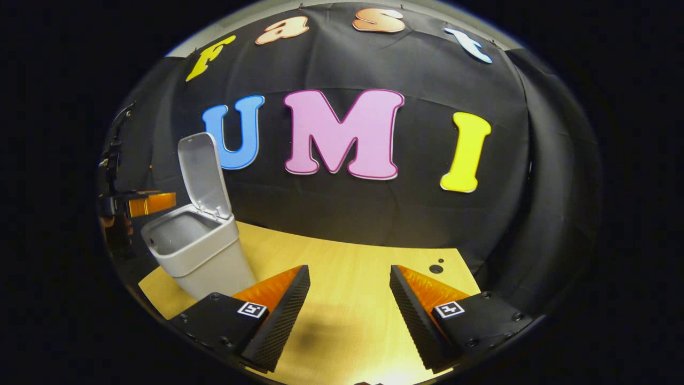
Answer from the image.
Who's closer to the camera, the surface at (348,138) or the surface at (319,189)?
surface at (348,138)
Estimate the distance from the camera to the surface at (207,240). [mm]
215
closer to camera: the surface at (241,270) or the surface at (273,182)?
surface at (241,270)
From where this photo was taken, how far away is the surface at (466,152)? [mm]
441
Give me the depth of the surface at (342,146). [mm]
498
